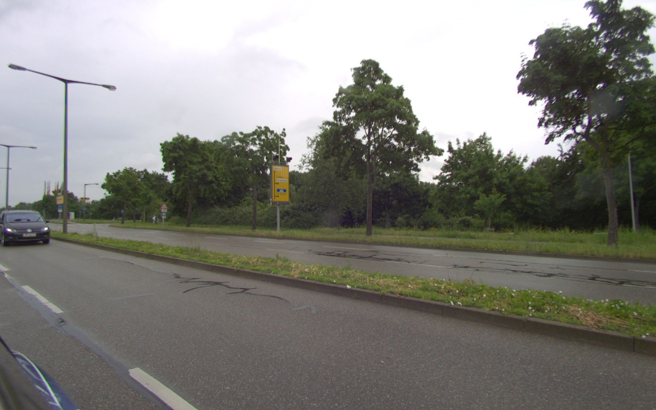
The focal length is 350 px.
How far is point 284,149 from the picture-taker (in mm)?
30443

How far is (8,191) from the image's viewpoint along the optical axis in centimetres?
4418

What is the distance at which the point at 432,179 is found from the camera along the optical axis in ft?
129

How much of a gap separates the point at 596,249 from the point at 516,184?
75.2 feet

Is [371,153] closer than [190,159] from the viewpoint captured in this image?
Yes

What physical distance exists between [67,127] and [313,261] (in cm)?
2124

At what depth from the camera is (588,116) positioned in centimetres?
1434

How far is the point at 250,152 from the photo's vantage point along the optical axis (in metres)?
28.8

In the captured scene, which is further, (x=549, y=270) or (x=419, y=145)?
(x=419, y=145)

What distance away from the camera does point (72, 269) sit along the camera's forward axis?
9.38m

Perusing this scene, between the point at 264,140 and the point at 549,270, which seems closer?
the point at 549,270

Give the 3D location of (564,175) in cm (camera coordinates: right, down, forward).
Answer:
(2578, -312, 3876)

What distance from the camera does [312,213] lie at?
115 ft

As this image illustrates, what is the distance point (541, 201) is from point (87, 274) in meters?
40.2

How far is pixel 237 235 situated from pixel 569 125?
23461mm

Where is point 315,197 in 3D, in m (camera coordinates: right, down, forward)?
(-1.37, -0.83, 38.20)

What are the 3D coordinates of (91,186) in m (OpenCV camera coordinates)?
(-49.49, -3.82, 72.89)

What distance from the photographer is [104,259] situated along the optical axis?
37.9 ft

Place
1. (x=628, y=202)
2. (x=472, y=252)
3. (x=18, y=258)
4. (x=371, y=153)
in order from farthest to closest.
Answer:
(x=628, y=202) → (x=371, y=153) → (x=472, y=252) → (x=18, y=258)

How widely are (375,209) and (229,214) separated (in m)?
19.0

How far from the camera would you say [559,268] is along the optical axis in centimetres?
1012

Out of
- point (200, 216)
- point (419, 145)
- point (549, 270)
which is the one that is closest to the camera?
point (549, 270)

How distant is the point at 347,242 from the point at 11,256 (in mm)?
15339
